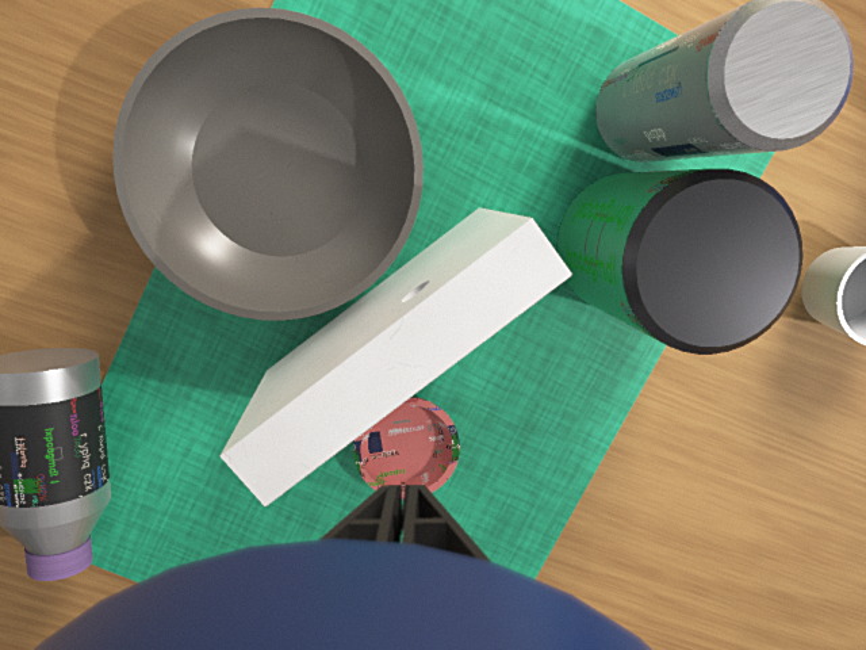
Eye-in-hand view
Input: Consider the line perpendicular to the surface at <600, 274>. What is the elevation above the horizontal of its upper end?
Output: approximately 0°
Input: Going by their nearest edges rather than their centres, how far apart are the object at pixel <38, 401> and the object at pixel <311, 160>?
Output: approximately 5.7cm
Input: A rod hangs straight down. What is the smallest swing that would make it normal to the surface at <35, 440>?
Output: approximately 14°
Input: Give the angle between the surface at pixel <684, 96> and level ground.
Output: approximately 90°
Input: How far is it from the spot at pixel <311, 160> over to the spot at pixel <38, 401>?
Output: approximately 17.0cm
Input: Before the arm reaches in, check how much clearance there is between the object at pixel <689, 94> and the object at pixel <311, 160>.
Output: approximately 9.4cm
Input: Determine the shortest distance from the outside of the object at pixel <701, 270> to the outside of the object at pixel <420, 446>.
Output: approximately 9.4cm
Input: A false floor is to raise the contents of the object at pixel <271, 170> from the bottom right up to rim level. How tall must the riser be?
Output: approximately 2.9cm
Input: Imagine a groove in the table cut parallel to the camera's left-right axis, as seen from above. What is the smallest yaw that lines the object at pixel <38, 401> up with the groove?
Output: approximately 90°
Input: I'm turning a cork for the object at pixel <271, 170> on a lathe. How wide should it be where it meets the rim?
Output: approximately 13.2cm
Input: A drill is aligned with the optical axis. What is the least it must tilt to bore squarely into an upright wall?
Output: approximately 78°
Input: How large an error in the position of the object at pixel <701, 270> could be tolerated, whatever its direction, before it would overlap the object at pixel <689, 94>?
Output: approximately 0.6cm
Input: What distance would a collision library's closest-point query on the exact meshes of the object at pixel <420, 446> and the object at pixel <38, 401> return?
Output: approximately 12.4cm
